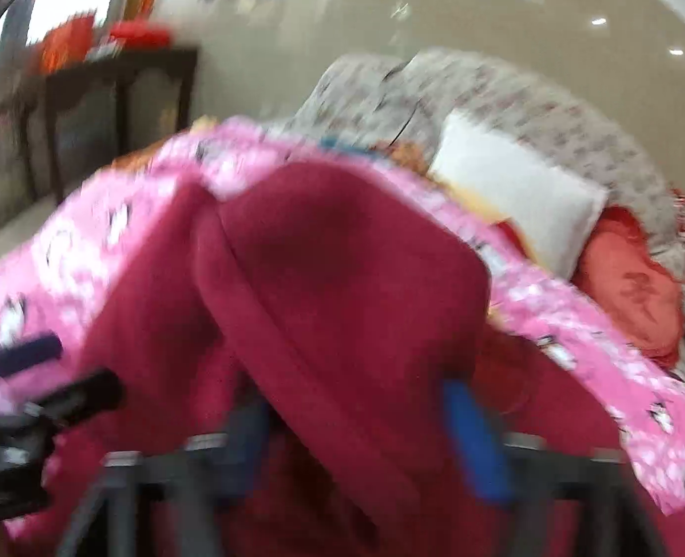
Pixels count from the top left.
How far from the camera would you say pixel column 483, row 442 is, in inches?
2.8 in
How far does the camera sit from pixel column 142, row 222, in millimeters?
185 mm
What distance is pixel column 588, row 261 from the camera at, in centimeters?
52.4 cm
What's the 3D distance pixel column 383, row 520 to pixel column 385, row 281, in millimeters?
87 mm
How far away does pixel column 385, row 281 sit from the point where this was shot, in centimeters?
11.6 cm
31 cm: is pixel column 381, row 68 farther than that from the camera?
yep
